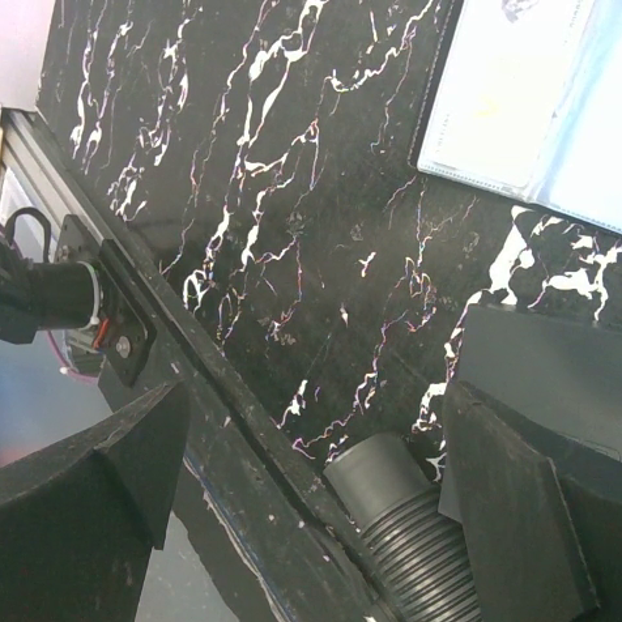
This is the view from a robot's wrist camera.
end effector tip to the black ribbed hose at pixel x=388, y=495 distance ... 0.144m
